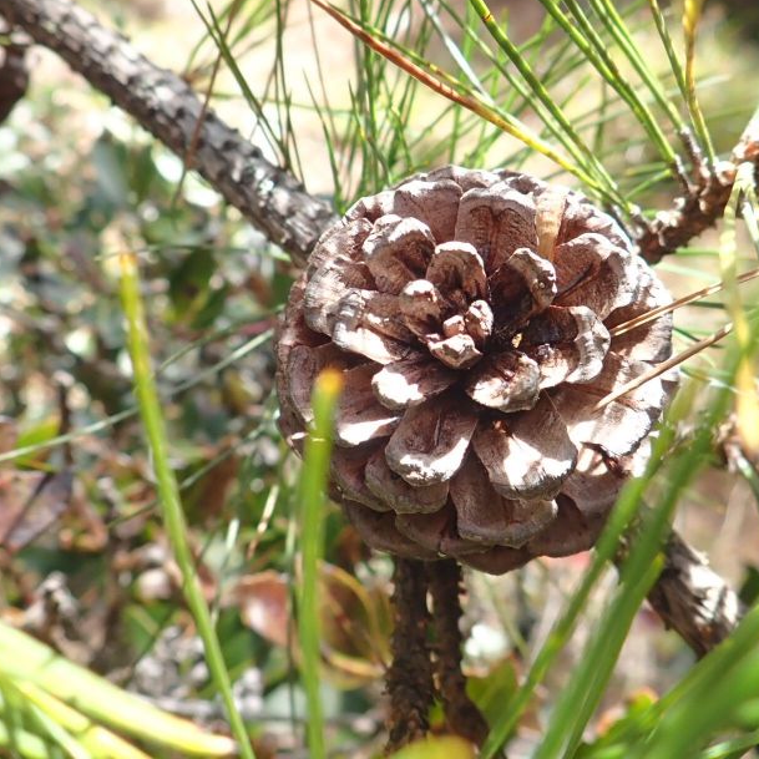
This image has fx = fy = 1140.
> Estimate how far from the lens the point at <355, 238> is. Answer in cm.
It's roughly 16.9 centimeters from the lens.
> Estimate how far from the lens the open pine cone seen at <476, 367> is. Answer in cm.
It's roughly 17.0 centimeters from the lens.
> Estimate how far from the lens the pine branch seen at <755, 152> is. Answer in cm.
It's roughly 17.2 centimeters from the lens.
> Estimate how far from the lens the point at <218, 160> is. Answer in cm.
It's roughly 21.3 centimeters from the lens.
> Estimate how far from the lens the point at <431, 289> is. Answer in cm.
It's roughly 16.7 centimeters from the lens.
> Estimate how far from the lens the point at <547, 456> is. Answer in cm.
It's roughly 15.6 centimeters from the lens.
